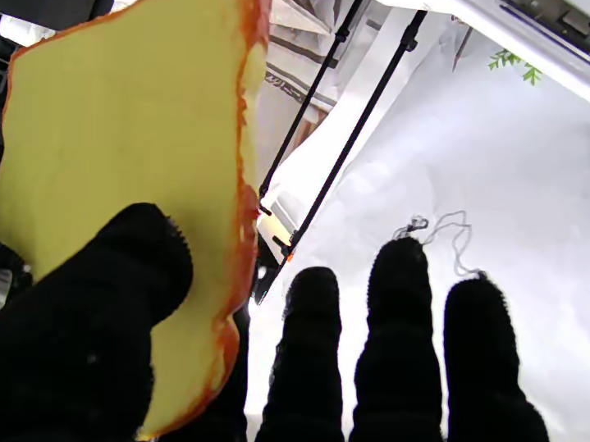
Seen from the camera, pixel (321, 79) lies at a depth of one hundred thirty-three centimetres.
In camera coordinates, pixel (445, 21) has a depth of ninety centimetres.
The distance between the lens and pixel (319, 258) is one hundred two centimetres.
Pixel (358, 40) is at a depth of one hundred twenty-two centimetres.
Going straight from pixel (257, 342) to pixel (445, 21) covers eighty-three centimetres.
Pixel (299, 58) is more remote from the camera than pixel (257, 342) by thirty-six centimetres.
